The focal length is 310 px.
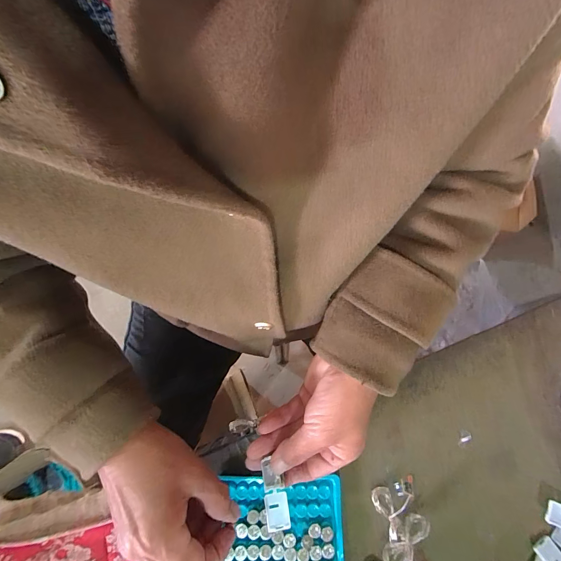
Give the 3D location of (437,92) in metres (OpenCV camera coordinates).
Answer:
(0.071, -0.084, 0.142)

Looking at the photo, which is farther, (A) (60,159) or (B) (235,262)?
(B) (235,262)

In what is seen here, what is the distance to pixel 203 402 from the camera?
17.58 inches

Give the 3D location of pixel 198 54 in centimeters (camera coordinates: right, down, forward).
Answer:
(-3.0, -8.2, 11.5)

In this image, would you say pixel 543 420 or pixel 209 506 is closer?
pixel 209 506

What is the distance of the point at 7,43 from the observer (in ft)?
0.289

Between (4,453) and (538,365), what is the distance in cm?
128.5

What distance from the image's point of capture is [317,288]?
0.232 meters

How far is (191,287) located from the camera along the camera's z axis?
227 millimetres

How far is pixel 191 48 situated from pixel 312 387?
25.7cm

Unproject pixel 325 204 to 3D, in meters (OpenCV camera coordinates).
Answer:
(0.029, -0.048, 0.197)

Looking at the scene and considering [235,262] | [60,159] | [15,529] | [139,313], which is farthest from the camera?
[139,313]

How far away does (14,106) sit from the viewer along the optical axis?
96 mm

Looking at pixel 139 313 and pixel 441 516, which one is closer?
pixel 441 516

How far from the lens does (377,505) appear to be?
28.3 cm

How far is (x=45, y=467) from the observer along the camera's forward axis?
78.1cm

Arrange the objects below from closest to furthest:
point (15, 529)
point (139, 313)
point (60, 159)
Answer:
point (60, 159)
point (15, 529)
point (139, 313)

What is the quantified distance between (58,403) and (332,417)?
0.660ft

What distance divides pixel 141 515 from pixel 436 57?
1.014 ft

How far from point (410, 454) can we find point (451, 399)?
7.1cm

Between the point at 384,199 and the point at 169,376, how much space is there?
36.5cm

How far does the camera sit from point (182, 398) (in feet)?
1.387

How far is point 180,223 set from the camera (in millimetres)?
188
